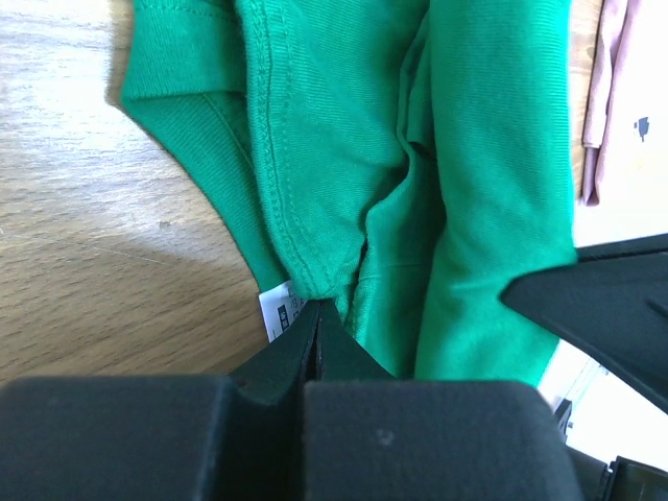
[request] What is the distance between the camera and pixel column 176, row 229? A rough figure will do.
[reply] Approximately 11 cm.
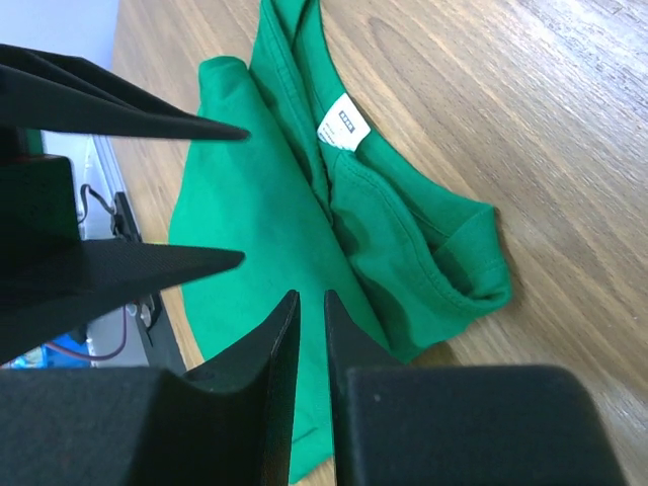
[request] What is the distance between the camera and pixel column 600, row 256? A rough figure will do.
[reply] Approximately 13 cm.
